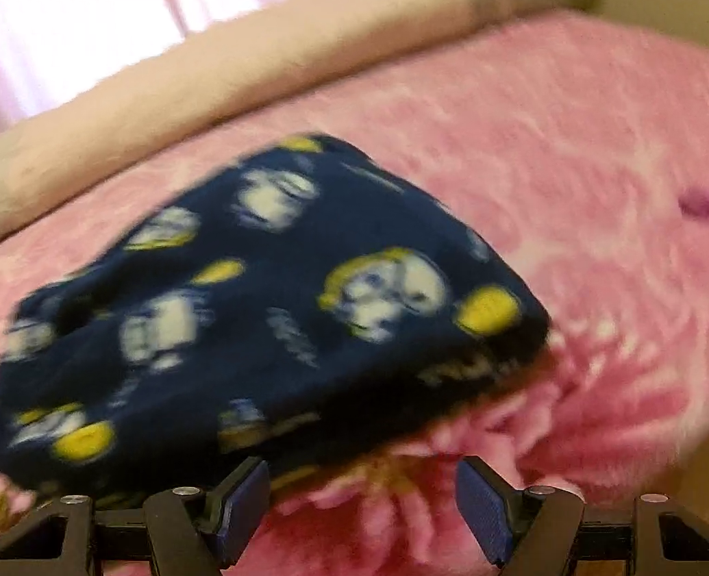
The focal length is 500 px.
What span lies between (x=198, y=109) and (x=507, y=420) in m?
0.656

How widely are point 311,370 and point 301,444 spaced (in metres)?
0.031

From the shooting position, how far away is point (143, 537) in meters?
0.077

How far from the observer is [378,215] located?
10.46 inches

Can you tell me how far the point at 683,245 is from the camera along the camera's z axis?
0.916 ft

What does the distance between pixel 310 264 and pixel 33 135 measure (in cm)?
83.7

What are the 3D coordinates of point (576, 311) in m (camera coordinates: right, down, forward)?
(0.119, 0.011, 0.259)

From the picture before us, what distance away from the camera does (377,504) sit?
0.195 metres

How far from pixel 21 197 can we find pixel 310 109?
0.459 m

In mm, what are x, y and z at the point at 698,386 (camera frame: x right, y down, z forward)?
(164, 42, 202)

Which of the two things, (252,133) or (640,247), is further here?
(252,133)

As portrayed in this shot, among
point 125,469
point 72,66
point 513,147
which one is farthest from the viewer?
point 72,66

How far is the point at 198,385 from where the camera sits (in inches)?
8.11

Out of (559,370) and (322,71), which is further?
(322,71)

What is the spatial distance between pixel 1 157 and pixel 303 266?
2.805ft

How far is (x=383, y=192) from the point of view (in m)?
0.284

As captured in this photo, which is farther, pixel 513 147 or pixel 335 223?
pixel 513 147

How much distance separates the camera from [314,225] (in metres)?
0.266

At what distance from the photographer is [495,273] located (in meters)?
0.237

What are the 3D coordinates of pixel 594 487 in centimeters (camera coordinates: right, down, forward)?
(10.0, 8.0, 18.4)

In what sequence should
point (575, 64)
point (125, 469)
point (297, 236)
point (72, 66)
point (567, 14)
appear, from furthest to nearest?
point (72, 66) → point (567, 14) → point (575, 64) → point (297, 236) → point (125, 469)

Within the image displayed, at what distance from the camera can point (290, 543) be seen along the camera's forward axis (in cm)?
19.1

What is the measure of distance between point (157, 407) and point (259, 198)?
0.458 ft
